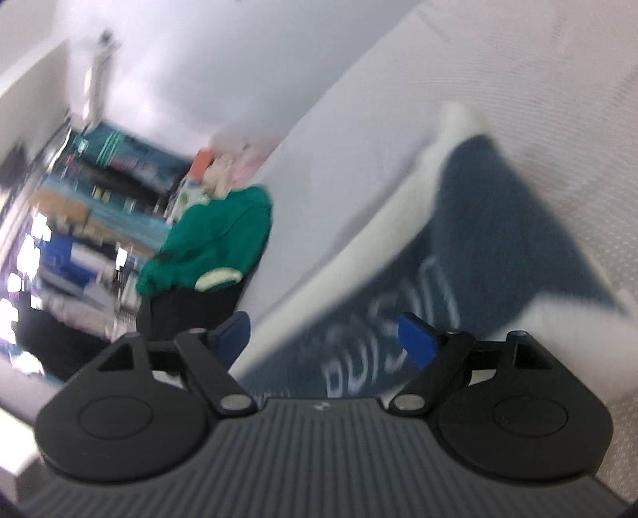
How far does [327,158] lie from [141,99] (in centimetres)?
202.9

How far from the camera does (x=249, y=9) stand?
1.179 metres

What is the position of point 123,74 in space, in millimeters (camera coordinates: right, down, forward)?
(-1445, -1263, 1485)

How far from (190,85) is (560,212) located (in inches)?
82.10

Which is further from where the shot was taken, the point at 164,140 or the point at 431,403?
the point at 164,140

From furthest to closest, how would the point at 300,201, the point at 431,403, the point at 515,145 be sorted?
1. the point at 300,201
2. the point at 515,145
3. the point at 431,403

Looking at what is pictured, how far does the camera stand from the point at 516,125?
19.3 centimetres

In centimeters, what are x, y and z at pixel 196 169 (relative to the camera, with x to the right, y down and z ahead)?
(-88.2, -55.1, 186.3)

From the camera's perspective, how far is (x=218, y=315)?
63.4 centimetres

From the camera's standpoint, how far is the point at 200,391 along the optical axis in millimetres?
64

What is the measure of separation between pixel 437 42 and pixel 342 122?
9.03 inches

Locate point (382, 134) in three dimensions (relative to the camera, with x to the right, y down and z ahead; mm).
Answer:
(79, -156, 373)

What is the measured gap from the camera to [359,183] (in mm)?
379

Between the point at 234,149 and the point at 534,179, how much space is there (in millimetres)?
2147

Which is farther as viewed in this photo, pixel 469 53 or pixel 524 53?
pixel 469 53

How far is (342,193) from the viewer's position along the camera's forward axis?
0.410m

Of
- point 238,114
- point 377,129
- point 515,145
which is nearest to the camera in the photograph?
point 515,145

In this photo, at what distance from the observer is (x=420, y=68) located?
344 mm

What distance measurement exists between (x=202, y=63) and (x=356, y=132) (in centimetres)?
163.6

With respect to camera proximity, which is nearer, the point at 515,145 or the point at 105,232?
the point at 515,145

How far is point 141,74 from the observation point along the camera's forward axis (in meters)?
1.505

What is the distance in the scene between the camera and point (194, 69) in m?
1.512

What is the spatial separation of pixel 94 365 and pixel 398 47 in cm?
56.9
